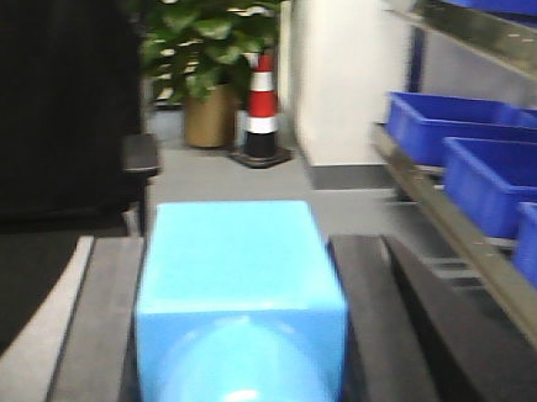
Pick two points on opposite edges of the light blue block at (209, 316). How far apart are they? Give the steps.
Real size: about 2.9 cm
Opposite edges: (136, 316), (346, 316)
Size in pixels = 346 - 136 = 210 px
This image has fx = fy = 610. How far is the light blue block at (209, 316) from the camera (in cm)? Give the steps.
Distance from the camera = focal length * real size / size in pixels = 610 * 2.9 / 210 = 8.4 cm
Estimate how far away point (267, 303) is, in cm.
8.5
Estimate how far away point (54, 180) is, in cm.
150.5
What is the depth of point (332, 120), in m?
2.405
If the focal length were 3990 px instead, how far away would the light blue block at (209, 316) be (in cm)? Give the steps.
Distance from the camera = focal length * real size / size in pixels = 3990 * 2.9 / 210 = 55.1 cm
